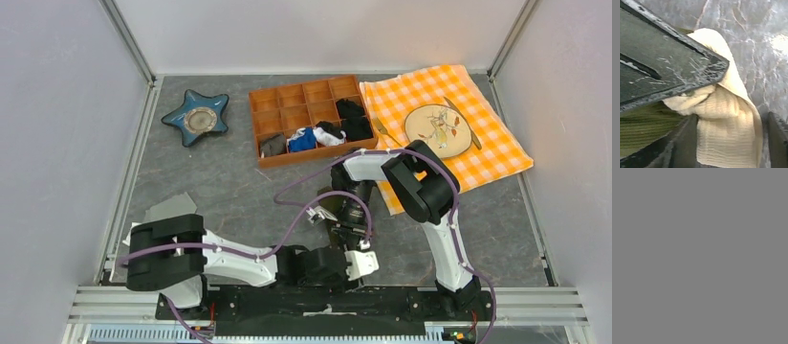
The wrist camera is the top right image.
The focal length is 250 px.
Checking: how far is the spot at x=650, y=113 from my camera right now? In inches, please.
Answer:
Approx. 6.1 inches.
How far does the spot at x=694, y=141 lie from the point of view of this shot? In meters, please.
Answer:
Approx. 0.134 meters.
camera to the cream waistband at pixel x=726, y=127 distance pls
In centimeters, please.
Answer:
Approx. 14.1 centimeters.
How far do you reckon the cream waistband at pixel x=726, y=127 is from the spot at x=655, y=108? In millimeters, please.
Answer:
Approx. 45 millimeters.
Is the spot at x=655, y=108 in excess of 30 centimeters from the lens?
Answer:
No.
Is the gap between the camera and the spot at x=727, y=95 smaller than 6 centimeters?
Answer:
No.
